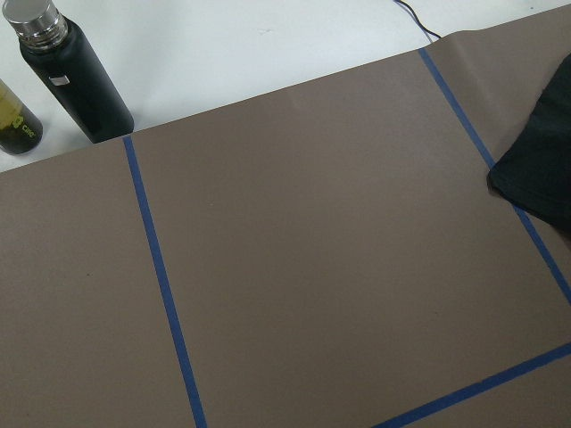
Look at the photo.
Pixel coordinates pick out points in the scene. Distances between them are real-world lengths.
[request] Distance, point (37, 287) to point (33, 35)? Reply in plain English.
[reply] They're about 26.7 centimeters apart.
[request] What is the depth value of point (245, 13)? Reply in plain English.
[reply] Roughly 71.4 centimeters.
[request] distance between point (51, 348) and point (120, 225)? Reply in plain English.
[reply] Around 14.4 centimeters.
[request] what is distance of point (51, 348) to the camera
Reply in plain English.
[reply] I'd estimate 42.3 centimeters.
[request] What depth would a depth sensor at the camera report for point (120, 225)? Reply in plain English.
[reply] It's 47.1 centimeters away.
